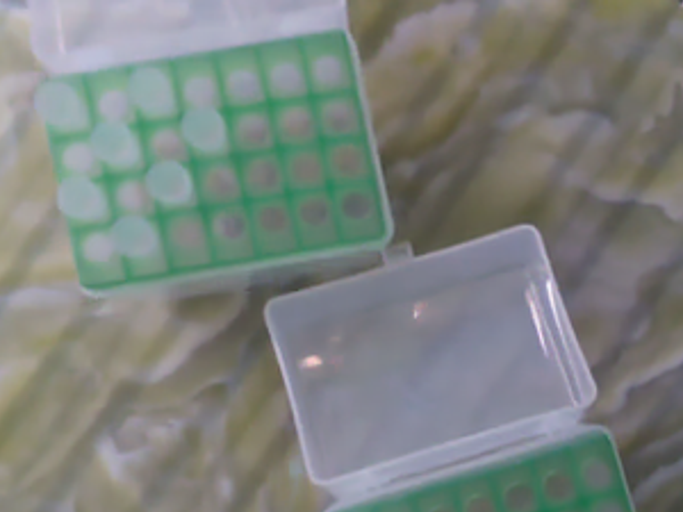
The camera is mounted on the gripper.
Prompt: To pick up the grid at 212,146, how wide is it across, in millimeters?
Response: 85 mm

